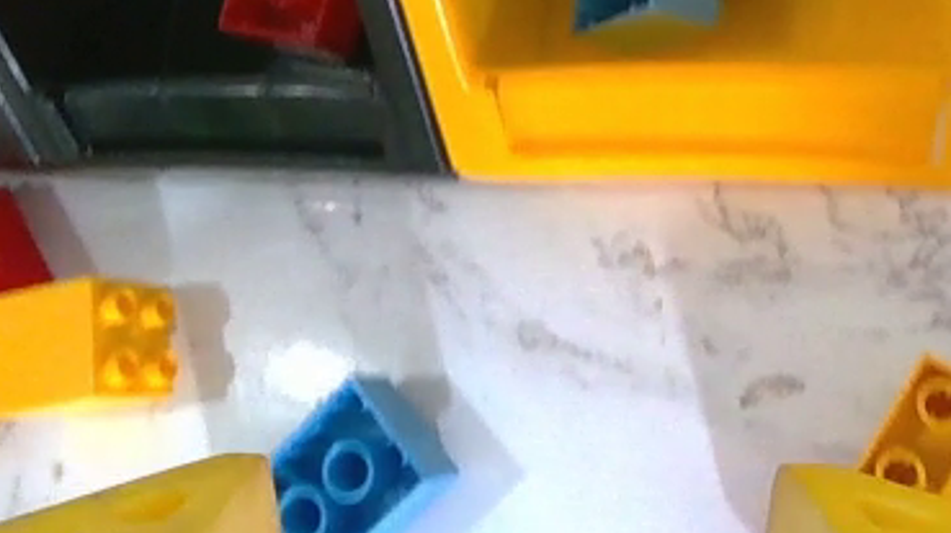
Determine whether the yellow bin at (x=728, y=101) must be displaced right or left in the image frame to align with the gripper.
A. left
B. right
A
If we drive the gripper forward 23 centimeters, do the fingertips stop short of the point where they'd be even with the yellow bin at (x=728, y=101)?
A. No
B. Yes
A
